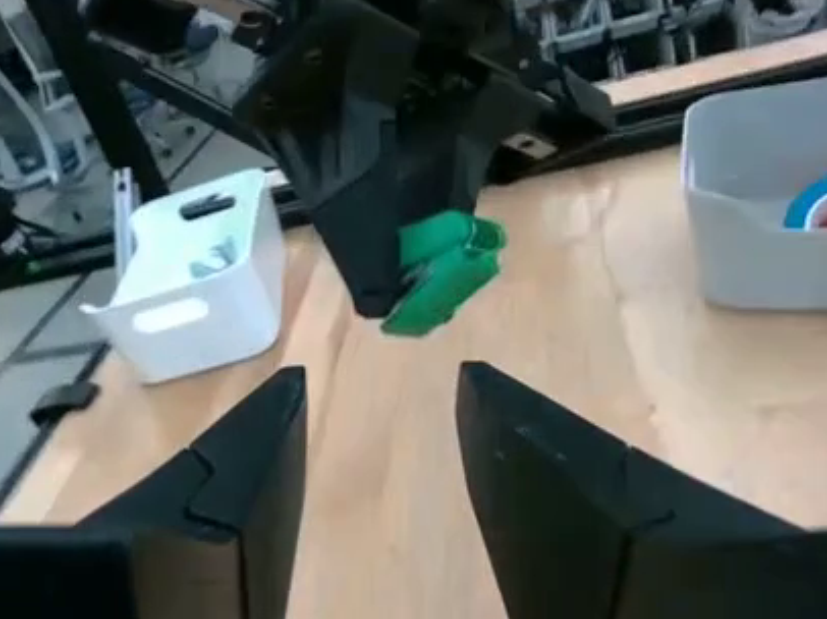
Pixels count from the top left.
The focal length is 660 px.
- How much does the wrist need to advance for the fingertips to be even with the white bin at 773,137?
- about 338 mm
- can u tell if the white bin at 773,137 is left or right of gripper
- right
